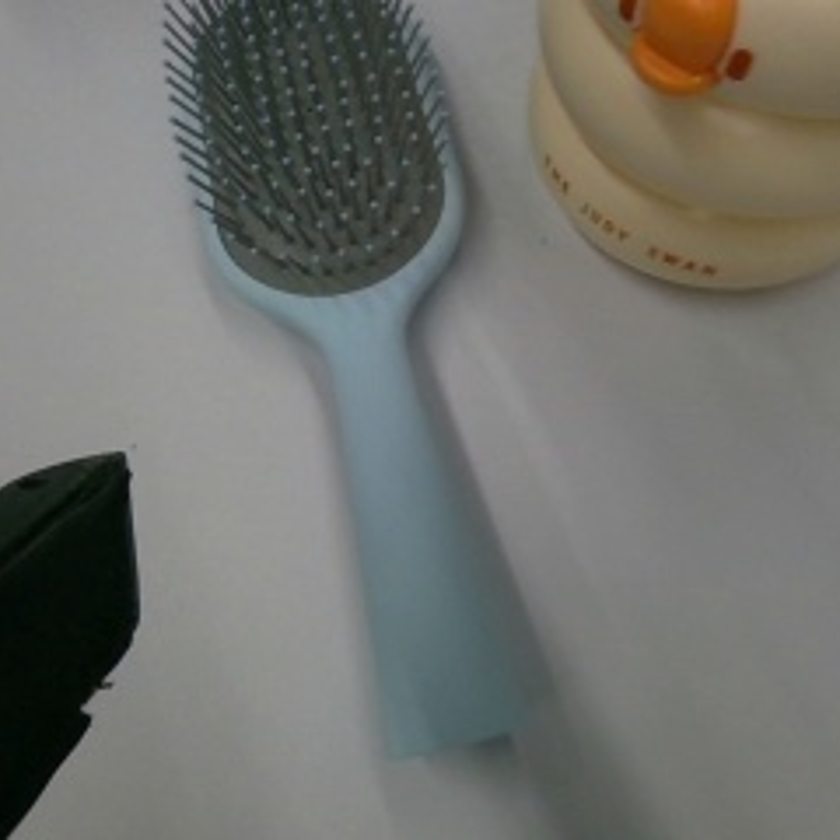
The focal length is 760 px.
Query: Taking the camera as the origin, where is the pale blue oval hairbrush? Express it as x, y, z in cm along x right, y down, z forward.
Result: [-3.0, -7.3, 19.8]
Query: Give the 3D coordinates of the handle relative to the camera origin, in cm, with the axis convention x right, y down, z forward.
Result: [0.2, 3.9, 16.2]
